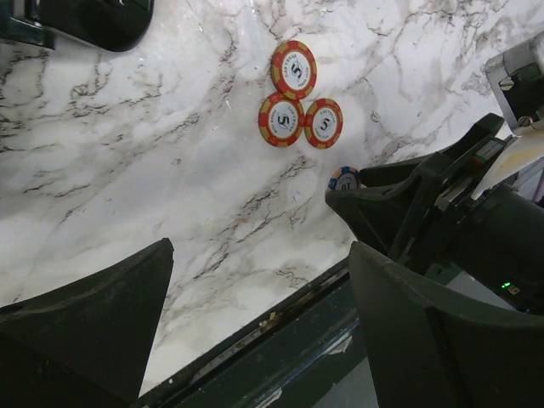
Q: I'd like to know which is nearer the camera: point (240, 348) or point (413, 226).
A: point (413, 226)
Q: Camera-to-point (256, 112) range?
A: around 23.2 centimetres
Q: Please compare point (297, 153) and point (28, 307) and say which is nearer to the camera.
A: point (28, 307)
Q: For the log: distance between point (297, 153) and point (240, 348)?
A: around 17.1 centimetres
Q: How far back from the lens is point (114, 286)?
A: around 9.8 centimetres
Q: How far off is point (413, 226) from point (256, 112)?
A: around 12.8 centimetres
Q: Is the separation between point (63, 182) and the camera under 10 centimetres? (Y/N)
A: N
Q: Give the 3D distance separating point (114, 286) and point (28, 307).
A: around 2.3 centimetres
